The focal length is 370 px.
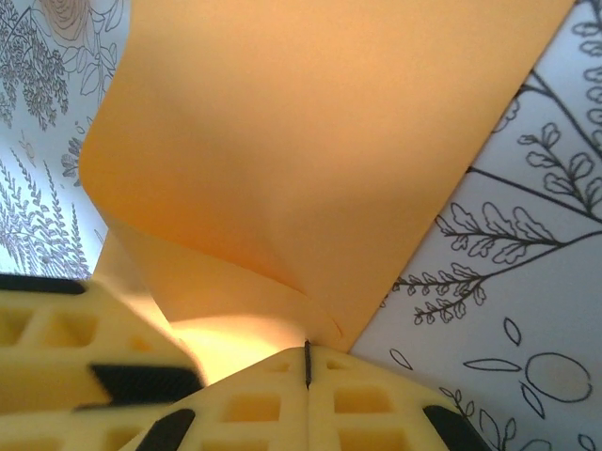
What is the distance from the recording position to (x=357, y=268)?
3.07 inches

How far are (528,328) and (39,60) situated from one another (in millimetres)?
185

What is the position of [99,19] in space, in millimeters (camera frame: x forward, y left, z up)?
(112, 63, 64)

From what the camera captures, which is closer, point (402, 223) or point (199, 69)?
point (402, 223)

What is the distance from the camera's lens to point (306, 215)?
0.082 meters

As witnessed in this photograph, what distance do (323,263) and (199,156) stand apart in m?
0.044

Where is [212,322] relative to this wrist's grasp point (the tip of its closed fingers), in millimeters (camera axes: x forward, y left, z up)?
(20, 29, 5)

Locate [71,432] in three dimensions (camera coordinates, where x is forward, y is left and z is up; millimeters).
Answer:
(62, 40, -35)

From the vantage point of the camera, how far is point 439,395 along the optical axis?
0.067 m

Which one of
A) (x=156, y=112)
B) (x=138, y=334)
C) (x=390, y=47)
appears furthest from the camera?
(x=156, y=112)

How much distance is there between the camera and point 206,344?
0.119 metres

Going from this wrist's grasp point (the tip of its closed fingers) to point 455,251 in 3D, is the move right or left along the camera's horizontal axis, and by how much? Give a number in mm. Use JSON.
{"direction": "right", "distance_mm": 26}

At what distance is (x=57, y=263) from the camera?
19.7cm

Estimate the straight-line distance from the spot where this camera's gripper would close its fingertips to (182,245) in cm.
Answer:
5.3

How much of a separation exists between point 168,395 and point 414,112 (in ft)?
0.246

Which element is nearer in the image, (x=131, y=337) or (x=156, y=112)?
(x=131, y=337)

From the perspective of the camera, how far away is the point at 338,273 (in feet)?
0.267

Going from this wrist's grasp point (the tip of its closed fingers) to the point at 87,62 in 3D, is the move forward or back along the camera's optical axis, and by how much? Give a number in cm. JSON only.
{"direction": "forward", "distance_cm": 3.0}

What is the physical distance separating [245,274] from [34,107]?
0.136m

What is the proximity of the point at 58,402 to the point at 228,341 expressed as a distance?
0.049 m

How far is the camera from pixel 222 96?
0.288ft

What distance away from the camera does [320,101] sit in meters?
0.073

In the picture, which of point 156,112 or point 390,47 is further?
point 156,112

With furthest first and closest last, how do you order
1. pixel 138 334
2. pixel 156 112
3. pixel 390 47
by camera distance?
1. pixel 156 112
2. pixel 138 334
3. pixel 390 47

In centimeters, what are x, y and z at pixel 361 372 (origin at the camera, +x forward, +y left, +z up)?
(7.6, -1.2, -3.1)

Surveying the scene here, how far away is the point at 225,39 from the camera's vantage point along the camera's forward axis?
0.272 ft

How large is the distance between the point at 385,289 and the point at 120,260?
0.107 m
